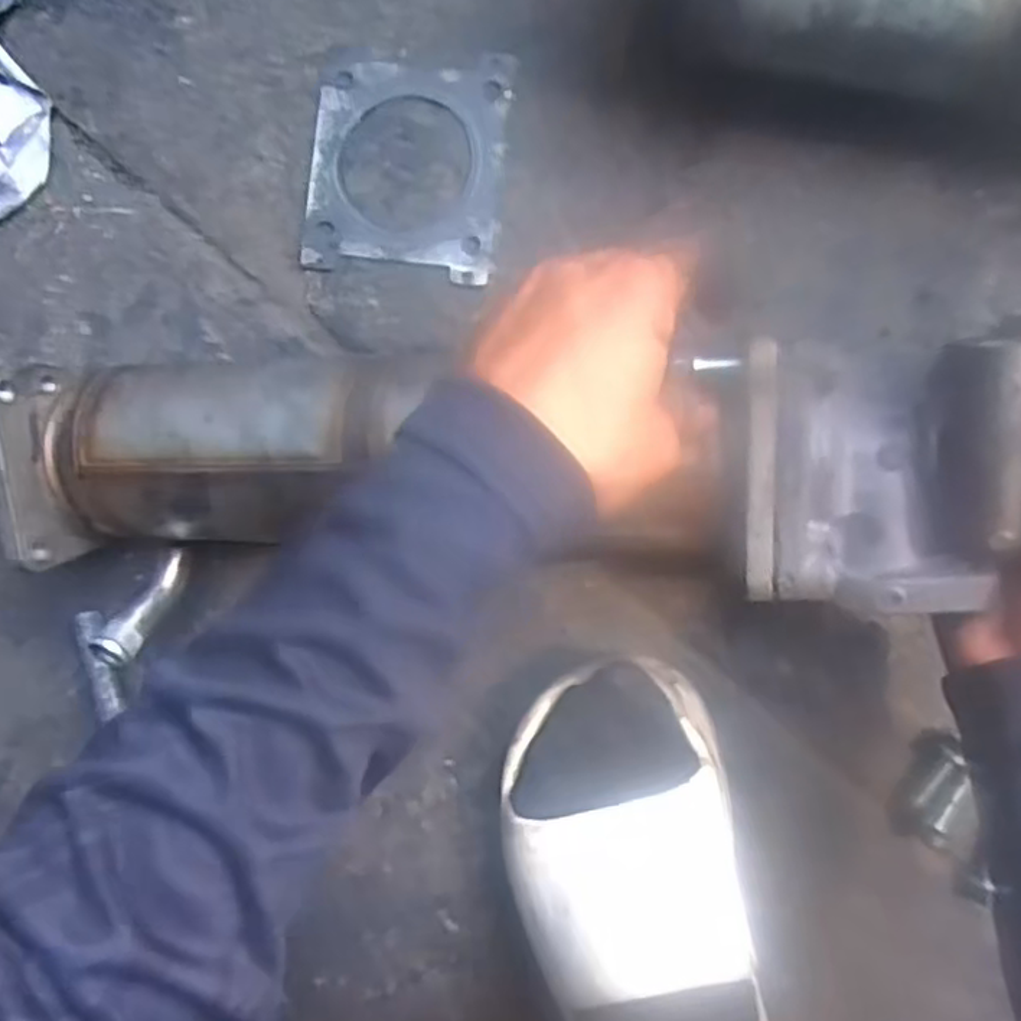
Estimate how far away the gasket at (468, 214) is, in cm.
46.6
